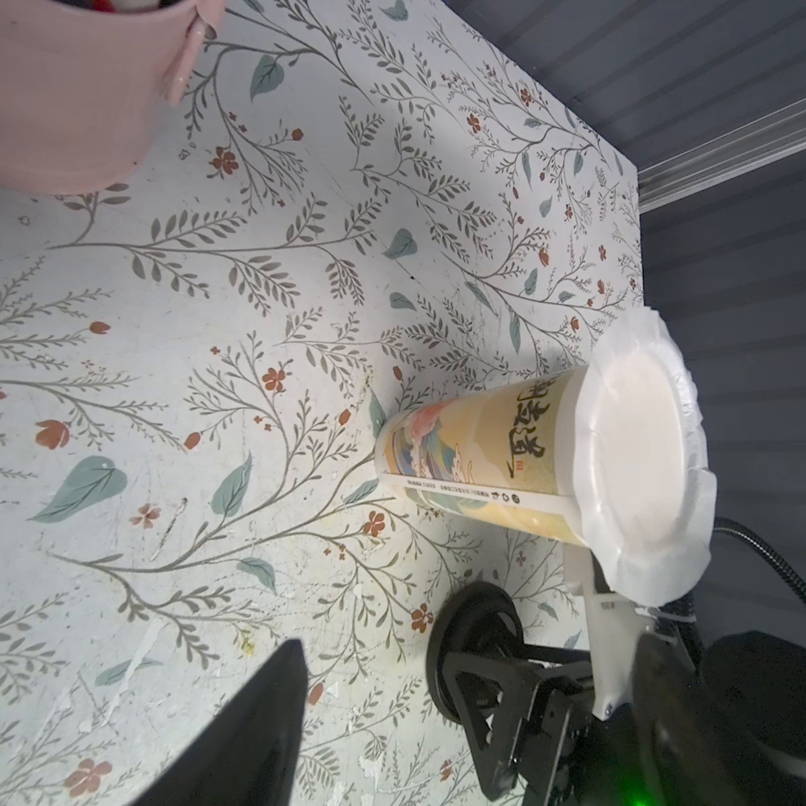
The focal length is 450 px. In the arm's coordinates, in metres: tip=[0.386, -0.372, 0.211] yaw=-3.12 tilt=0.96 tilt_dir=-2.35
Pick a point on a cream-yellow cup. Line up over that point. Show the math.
Cream-yellow cup: pixel (486, 453)
Spot straight below the gripper: (198, 552)
Error right in the image: about 0.088 m
Error up in the image: about 0.044 m
Image right, in the arm's axes = (cos(yaw), sin(yaw)) = (cos(-3.12), sin(-3.12)) = (-1.000, -0.022)
Image up, in the arm's axes = (-sin(yaw), cos(yaw)) = (0.022, -1.000)
Move = error right * image right + error up * image up = 0.088 * (-1.000, -0.022) + 0.044 * (0.022, -1.000) = (-0.087, -0.046) m
Goal = tip + move = (0.386, -0.372) + (-0.087, -0.046) = (0.299, -0.418) m
Distance to move = sqrt((-0.087)^2 + (-0.046)^2) = 0.098 m
Lined up before moving (within 0.02 m)? 0.098 >= 0.02, so no
